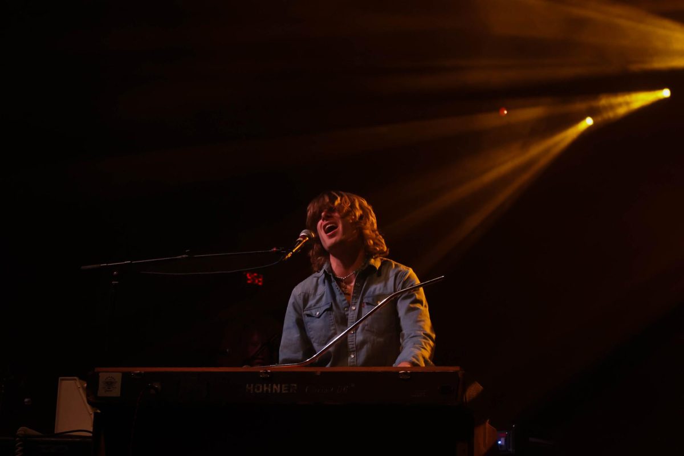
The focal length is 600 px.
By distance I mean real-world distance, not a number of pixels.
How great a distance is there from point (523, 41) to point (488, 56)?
301 millimetres

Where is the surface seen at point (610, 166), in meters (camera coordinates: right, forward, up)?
(2.57, 5.71, 0.59)

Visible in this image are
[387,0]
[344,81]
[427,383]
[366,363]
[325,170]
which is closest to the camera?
[427,383]

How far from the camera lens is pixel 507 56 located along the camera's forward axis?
510 centimetres

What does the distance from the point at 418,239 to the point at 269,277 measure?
66.4 inches

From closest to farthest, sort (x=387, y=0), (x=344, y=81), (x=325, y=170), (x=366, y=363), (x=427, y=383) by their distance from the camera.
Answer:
1. (x=427, y=383)
2. (x=366, y=363)
3. (x=387, y=0)
4. (x=344, y=81)
5. (x=325, y=170)

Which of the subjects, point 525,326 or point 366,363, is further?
point 525,326

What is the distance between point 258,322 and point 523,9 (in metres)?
3.82

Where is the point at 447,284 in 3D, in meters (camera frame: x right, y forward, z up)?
(1.08, 6.12, -0.57)

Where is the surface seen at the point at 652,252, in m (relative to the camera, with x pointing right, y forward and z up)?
(2.91, 5.60, -0.23)

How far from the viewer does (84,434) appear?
3291 millimetres

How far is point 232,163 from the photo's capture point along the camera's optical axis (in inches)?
224

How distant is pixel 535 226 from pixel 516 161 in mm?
682

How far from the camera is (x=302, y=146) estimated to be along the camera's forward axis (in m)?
5.71

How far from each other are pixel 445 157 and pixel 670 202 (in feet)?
6.93

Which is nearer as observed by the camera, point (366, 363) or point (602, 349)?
point (366, 363)

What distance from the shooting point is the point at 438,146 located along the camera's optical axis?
5.83 metres

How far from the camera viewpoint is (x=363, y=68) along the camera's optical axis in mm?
4945

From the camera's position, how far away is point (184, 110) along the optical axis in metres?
5.02

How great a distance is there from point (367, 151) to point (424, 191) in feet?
2.43

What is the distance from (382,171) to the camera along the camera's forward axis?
19.7 feet

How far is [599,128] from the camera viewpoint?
18.5ft

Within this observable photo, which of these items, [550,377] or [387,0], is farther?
[550,377]
